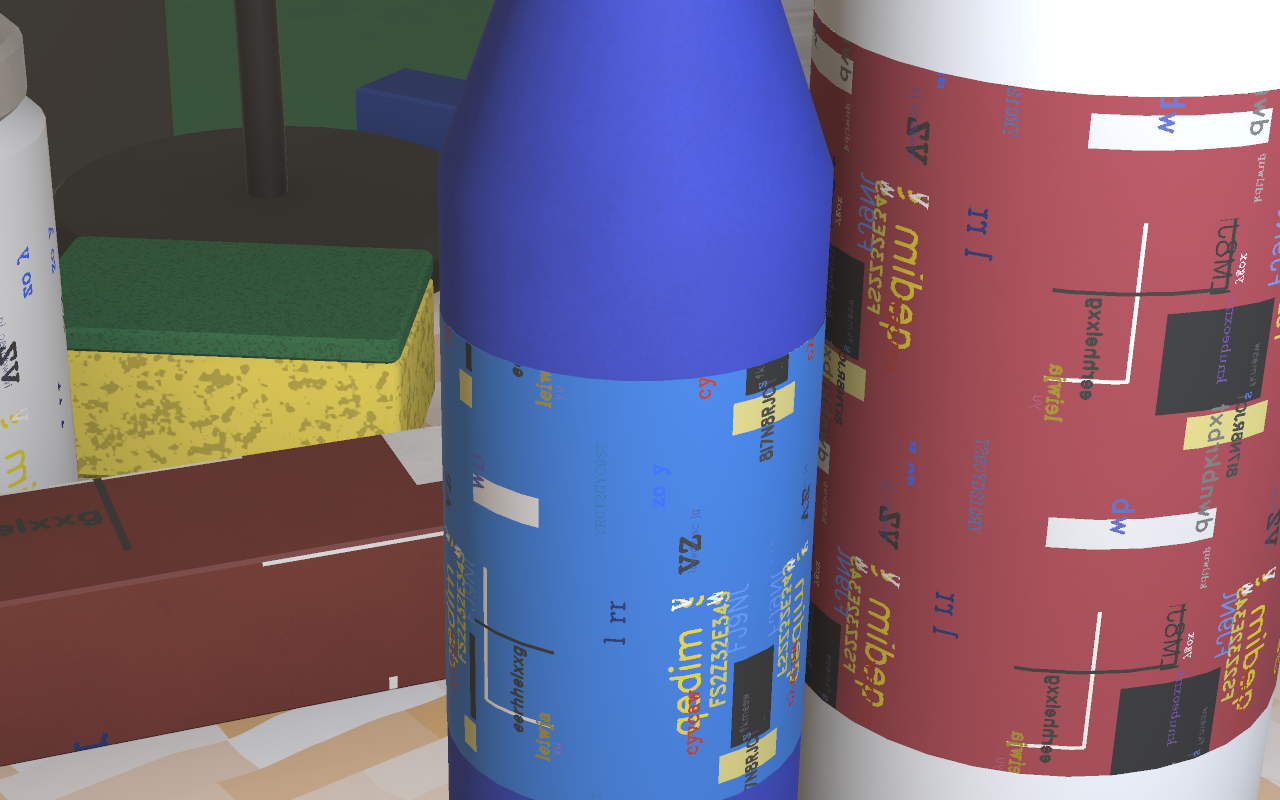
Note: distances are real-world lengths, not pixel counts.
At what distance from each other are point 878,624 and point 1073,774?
4.0 cm

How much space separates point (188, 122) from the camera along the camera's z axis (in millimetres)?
3304

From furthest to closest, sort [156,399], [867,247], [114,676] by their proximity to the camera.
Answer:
1. [156,399]
2. [114,676]
3. [867,247]

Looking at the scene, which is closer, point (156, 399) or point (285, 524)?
point (285, 524)

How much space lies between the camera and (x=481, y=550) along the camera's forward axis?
35.6 centimetres

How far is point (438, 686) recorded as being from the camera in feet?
1.550

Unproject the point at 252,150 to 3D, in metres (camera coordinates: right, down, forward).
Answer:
(-0.113, -0.073, 0.676)

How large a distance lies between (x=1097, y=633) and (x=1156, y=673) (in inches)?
0.54

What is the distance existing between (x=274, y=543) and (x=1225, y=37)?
0.214m

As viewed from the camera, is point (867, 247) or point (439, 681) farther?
point (439, 681)

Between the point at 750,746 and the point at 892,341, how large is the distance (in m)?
0.068

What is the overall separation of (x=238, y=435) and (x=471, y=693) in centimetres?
19.1

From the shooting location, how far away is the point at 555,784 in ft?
1.195

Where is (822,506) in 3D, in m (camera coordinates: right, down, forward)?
(0.030, 0.018, 0.384)

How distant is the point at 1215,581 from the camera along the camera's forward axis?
0.367m

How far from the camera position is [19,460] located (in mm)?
486

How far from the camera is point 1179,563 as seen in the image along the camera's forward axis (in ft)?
1.189

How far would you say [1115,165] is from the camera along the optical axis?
0.332m

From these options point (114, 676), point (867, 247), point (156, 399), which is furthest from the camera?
point (156, 399)

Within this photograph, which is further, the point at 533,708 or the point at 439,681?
the point at 439,681

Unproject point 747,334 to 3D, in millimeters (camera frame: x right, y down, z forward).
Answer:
(16, -10, 335)

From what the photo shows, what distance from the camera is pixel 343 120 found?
332.6 centimetres

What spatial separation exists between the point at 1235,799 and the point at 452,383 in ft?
0.509
